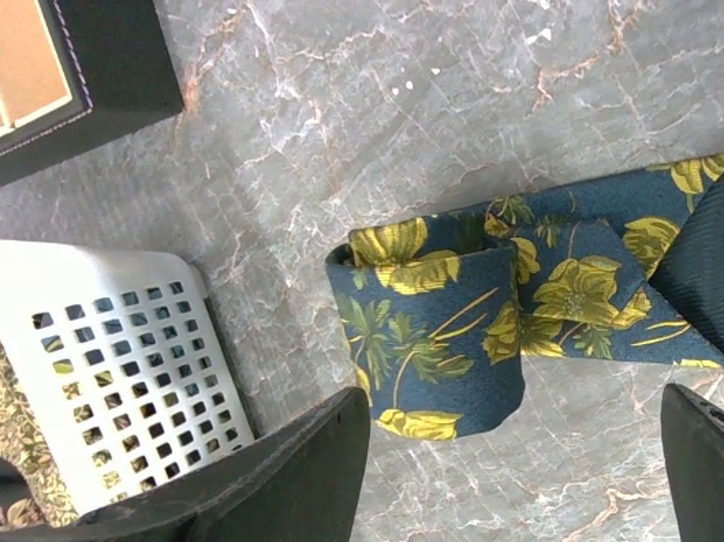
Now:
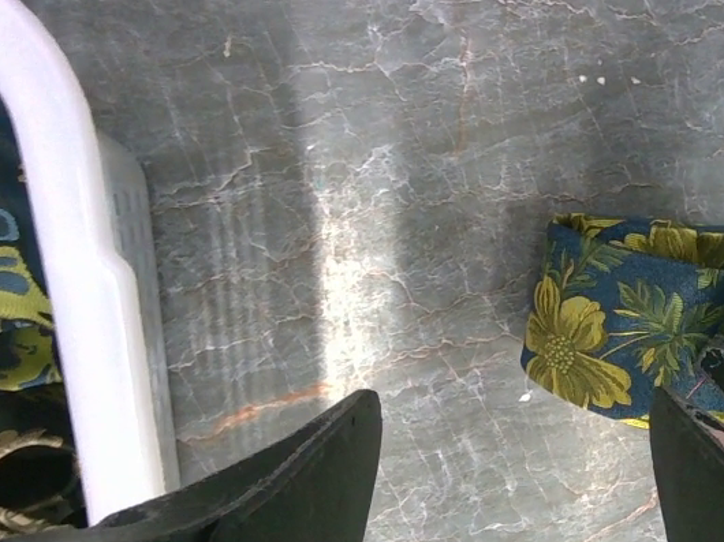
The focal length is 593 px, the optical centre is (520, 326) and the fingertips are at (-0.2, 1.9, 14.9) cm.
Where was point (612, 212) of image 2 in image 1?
[462, 204]
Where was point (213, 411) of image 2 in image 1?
[278, 423]
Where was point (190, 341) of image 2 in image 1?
[253, 375]
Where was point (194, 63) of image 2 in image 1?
[199, 189]
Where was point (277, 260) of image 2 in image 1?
[272, 309]
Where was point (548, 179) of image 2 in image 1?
[402, 192]
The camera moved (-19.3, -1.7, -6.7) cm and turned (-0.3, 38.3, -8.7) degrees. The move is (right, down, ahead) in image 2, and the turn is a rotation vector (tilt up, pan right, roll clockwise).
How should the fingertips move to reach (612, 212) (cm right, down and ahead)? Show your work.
Match in image 1: (462, 204)
Lens distortion: small
Corrected for the turn = (462, 204) rotated by (0.3, -38.3, 8.7) degrees = (-16, 107)
Shift in x = -16 - 612 = -628 px
Pixels from centre = -16 - 520 = -536 px
Depth = (focal length * move right - pixels from centre * move ahead) / shift = (593 * (-19.3) - (-536) * (-6.7)) / (-628) = (-11444.9 - 3591.2) / (-628) = -15036.1 / (-628) = 23.9 cm
Right of the camera = (x - centre x) * depth / focal length = (612 - 520) * 23.9 / 593 = 3.7 cm
Down from the camera = (y - centre y) * depth / focal length = (212 - 326) * 23.9 / 593 = -4.6 cm
From the fingertips = (right, down, depth) - fingertips = (3.7, -4.6, 23.9) - (-0.2, 1.9, 14.9) = (3.9, -6.5, 9.0) cm
Between the fingers? no
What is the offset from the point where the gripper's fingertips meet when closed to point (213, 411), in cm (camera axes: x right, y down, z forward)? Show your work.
Match in image 1: (278, 423)
Lens distortion: small
Corrected for the turn = (278, 423) rotated by (0.3, -38.3, 8.7) degrees = (-558, 384)
Shift in x = -558 - 213 = -771 px
Pixels from centre = -558 - 520 = -1078 px
Depth = (focal length * move right - pixels from centre * move ahead) / shift = (593 * (-19.3) - (-1078) * (-6.7)) / (-771) = (-11444.9 - 7222.6) / (-771) = -18667.5 / (-771) = 24.2 cm
Right of the camera = (x - centre x) * depth / focal length = (213 - 520) * 24.2 / 593 = -12.5 cm
Down from the camera = (y - centre y) * depth / focal length = (411 - 326) * 24.2 / 593 = 3.5 cm
From the fingertips = (right, down, depth) - fingertips = (-12.5, 3.5, 24.2) - (-0.2, 1.9, 14.9) = (-12.3, 1.6, 9.3) cm
Between the fingers? no
